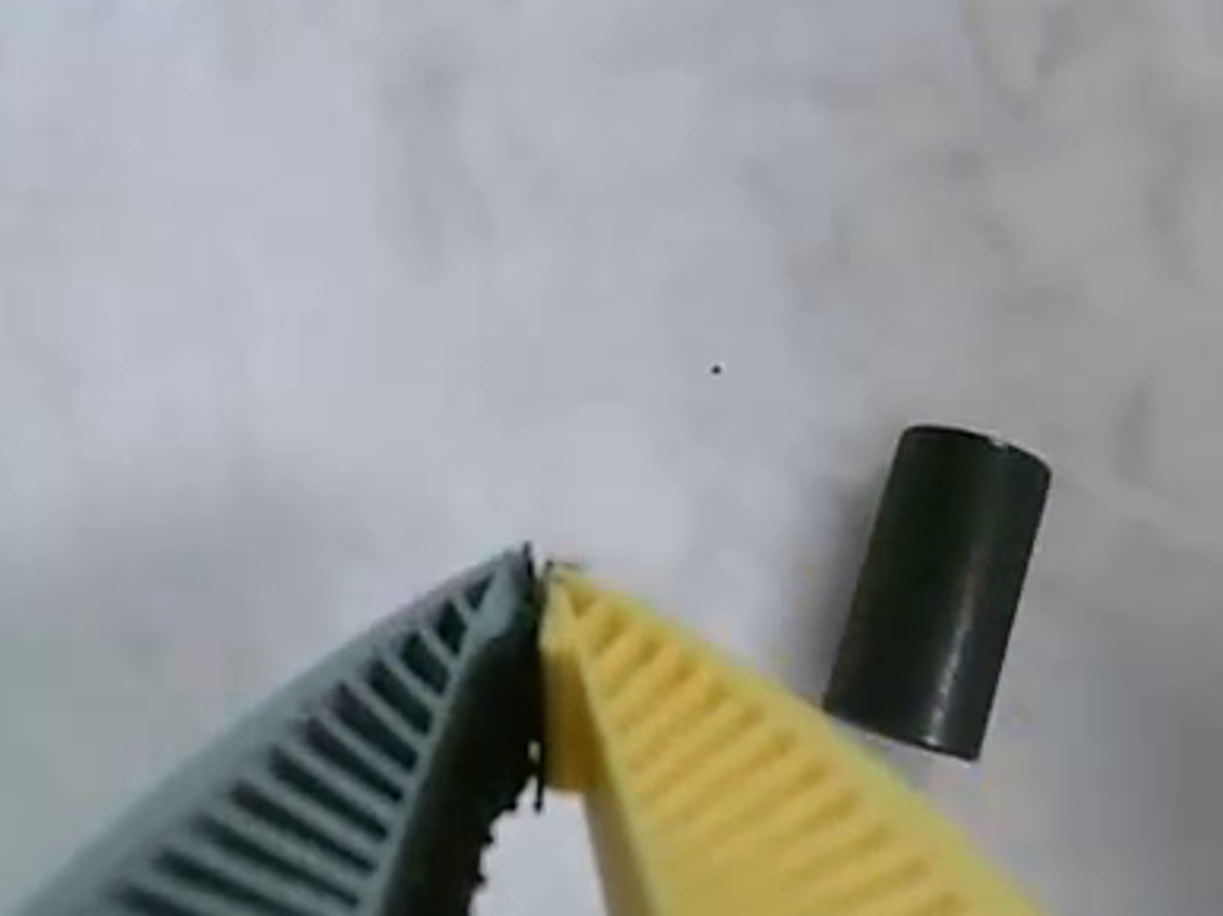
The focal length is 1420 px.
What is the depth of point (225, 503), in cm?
16.8
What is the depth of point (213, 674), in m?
0.163
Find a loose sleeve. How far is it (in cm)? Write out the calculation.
Pixel: (943, 589)
Opposite edges: (897, 740), (982, 432)
Size in the image = √((982 - 897)² + (740 - 432)²) = 320 px
Physical size ≈ 3.4 cm
Depth = focal length · physical size / size in the image = 1420 · 3.4 / 320 = 15.1 cm
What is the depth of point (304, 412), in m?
0.171
